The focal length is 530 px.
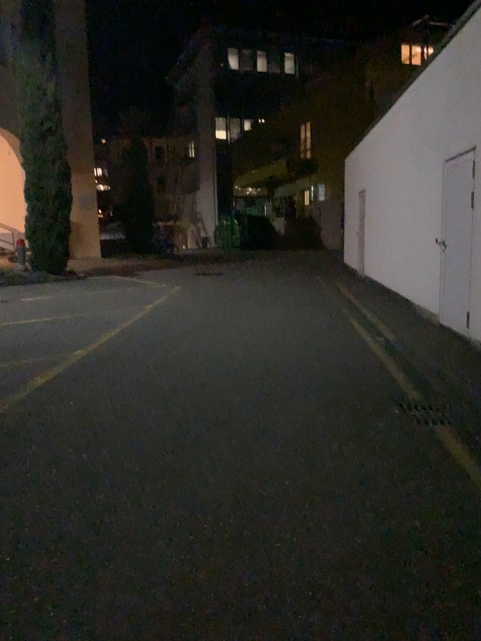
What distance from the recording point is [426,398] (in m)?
4.26

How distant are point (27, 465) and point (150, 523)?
101 centimetres

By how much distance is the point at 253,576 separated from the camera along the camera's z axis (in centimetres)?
218

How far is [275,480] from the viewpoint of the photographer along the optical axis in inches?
117

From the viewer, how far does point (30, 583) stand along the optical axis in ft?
6.98

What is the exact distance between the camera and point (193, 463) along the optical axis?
3193 mm

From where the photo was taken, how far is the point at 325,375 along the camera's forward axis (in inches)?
186

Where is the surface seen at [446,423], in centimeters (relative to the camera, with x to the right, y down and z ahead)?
(147, 78, 379)

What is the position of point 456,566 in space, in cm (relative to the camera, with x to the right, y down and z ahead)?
(92, 107, 227)

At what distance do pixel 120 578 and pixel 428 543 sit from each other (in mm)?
1360

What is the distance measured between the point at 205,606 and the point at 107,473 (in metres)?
1.25

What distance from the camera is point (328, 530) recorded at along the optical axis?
2.50 m

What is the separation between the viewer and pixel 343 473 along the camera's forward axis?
10.1ft

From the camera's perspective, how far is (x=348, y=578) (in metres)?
2.17

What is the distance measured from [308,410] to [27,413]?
2078mm

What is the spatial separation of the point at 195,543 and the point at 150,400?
1.90 meters

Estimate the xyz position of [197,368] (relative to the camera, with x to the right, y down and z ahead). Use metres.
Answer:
(-0.38, 0.50, 4.88)

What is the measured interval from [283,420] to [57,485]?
5.31 ft
